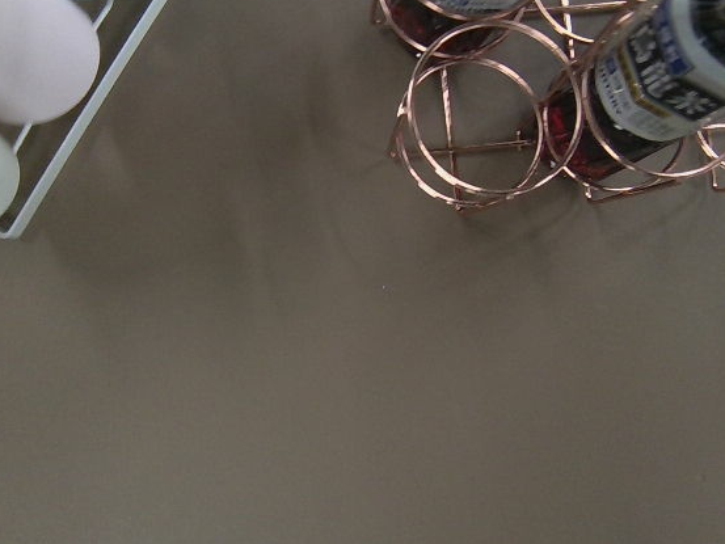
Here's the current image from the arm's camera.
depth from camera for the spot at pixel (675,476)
Depth: 42.7 cm.
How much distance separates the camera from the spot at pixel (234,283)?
The camera is 42.4 cm from the spot at pixel (234,283).
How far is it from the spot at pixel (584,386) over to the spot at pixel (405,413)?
Just about 12.7 cm.
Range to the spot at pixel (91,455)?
It's roughly 41.7 cm from the lens.
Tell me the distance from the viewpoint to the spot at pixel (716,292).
That's 43.3 cm.
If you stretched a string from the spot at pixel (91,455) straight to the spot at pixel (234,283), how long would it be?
My estimate is 15.1 cm.
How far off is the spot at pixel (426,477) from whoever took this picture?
About 42.3 cm from the camera.
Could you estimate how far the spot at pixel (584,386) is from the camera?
Around 42.8 cm.
